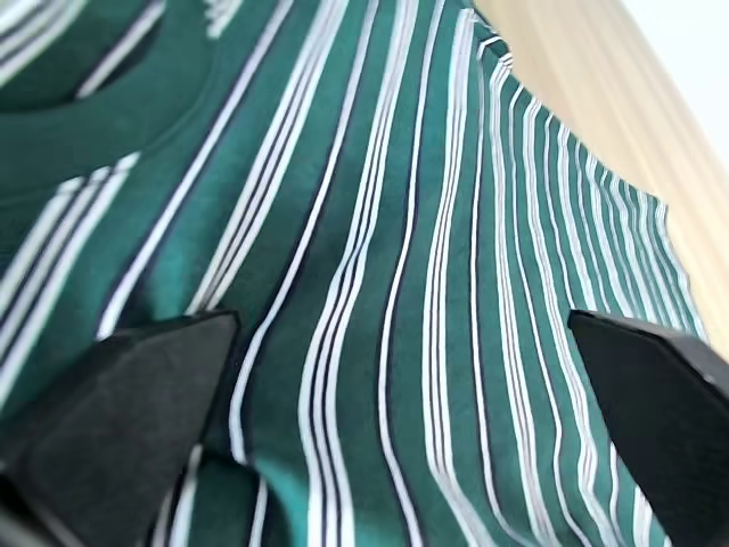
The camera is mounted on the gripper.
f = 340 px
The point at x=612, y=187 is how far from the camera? It's 33.8 centimeters away.
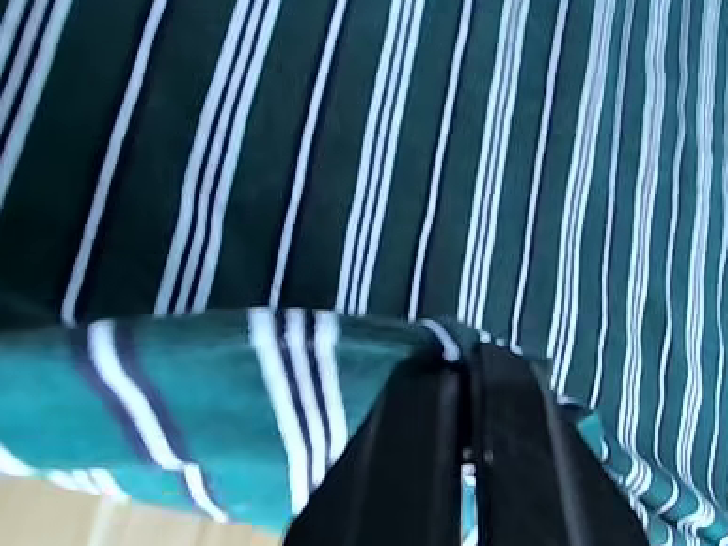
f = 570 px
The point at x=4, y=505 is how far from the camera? It's 14.1 centimeters away.
